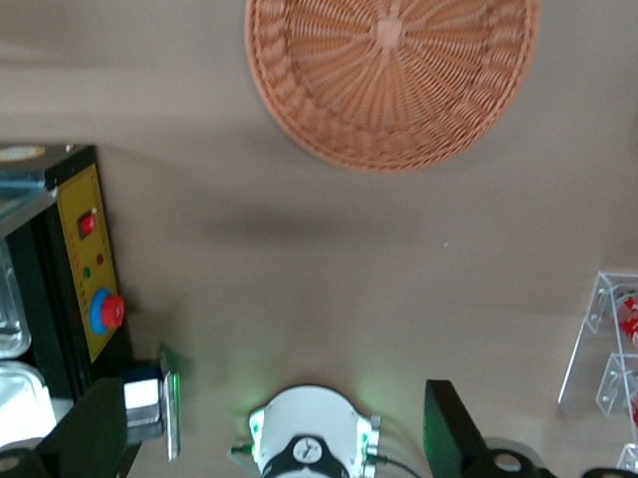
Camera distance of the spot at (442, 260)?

26.3 in.

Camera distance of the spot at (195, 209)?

25.8 in.

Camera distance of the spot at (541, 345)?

28.2 in.

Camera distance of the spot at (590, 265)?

26.0 in.

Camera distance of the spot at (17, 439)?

27.0 in.

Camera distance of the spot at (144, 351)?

29.9 in.

